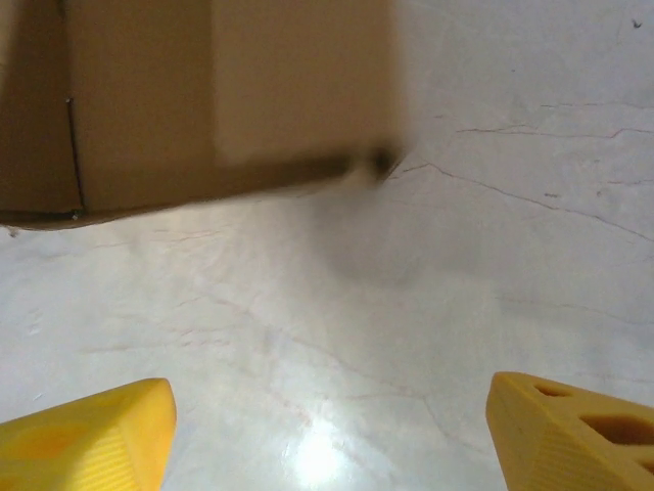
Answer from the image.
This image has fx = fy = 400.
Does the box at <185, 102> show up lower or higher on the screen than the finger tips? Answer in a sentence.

In the photo, the box at <185, 102> appears higher than the finger tips.

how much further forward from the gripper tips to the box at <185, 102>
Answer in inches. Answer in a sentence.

The box at <185, 102> lies ahead of the gripper tips, along the gripper axis, by 4.3 in.

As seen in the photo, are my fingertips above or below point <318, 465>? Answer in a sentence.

In the photo, the fingertips are above point <318, 465>.

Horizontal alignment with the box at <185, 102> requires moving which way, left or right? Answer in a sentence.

In the photo, the box at <185, 102> is found to the left of the gripper.

